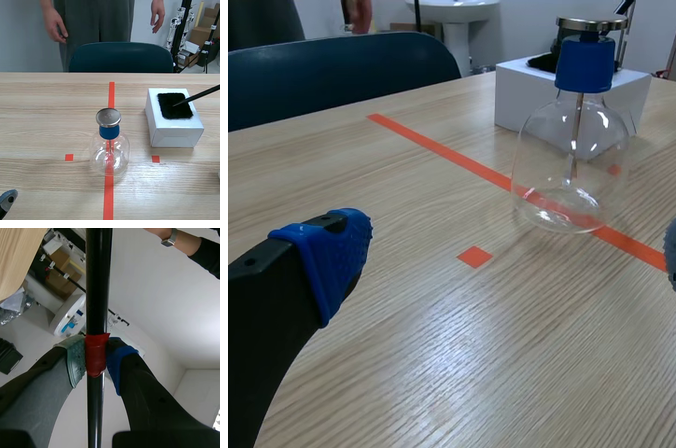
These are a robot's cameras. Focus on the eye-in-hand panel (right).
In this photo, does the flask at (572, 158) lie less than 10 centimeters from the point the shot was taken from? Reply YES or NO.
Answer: NO.
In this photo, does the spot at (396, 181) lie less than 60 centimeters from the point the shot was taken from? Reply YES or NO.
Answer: YES.
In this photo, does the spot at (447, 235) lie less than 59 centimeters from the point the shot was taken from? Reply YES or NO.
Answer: YES.
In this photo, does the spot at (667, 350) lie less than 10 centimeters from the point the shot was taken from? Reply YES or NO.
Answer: NO.
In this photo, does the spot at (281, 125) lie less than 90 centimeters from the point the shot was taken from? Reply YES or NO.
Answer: YES.
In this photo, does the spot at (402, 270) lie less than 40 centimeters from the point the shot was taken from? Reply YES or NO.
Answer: YES.
